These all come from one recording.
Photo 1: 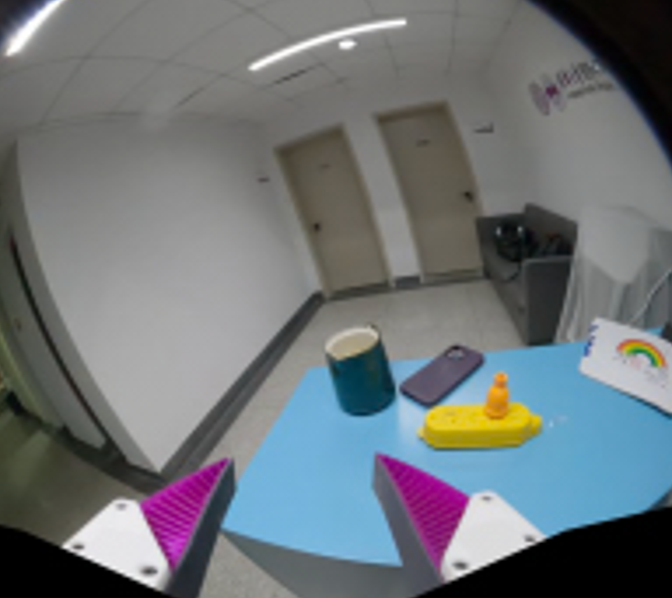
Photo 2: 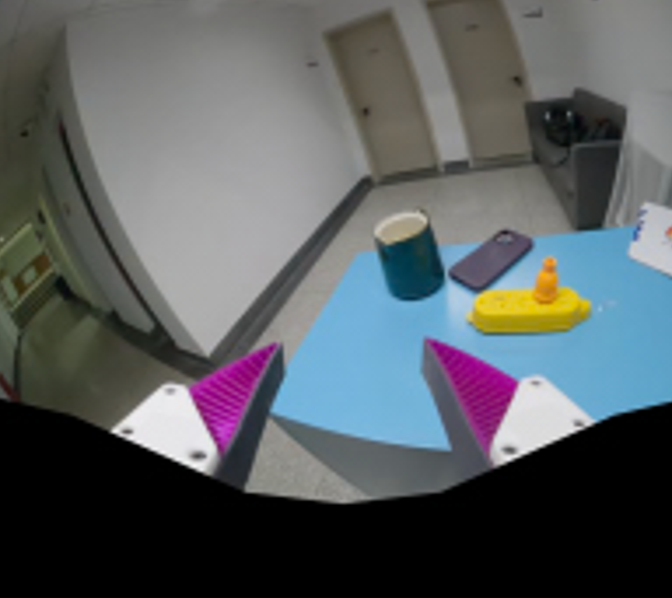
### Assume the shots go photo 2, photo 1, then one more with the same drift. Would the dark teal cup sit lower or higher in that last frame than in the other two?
lower

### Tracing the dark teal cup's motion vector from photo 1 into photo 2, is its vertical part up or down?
up

